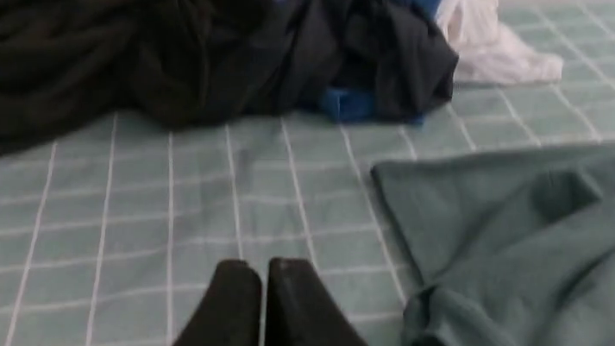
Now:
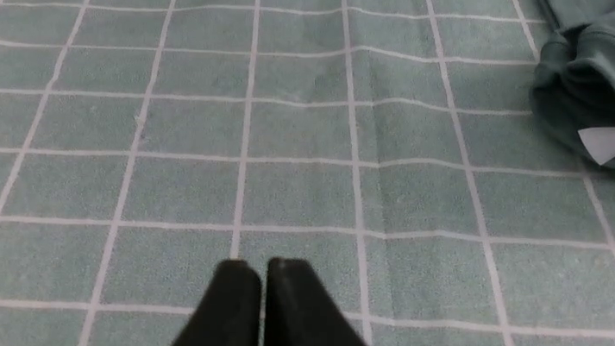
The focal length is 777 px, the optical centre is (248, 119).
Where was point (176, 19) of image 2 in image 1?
[99, 311]
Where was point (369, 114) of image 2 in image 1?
out of view
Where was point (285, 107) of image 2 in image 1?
out of view
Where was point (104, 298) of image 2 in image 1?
out of view
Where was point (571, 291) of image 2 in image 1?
out of view
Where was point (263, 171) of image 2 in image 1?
out of view
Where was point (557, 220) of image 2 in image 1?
out of view
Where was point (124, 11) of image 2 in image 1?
[53, 309]
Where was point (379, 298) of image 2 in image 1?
out of view
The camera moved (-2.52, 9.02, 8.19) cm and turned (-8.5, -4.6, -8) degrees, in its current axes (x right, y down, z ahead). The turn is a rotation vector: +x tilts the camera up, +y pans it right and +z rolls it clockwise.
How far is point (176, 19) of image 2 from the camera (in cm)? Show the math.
In image 1: (99, 311)
Lens distortion: small
With the camera's turn undone = (99, 311) rotated by (8.5, 4.6, 8) degrees = (149, 173)
Shift in y = 173 − 19 = 154 px
Pixels from centre = 173 − 119 = 54 px
Depth = (focal length × move down − pixels from centre × move ahead) ÷ shift = (777 × 9.02 − 54 × 8.19) ÷ 154 = (7008.54 − 442.26) ÷ 154 = 6566.28 ÷ 154 = 42.6 cm
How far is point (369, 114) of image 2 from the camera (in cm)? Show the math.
In image 1: out of view, so can't triangulate
Depth by eye ≈ 36.5 cm
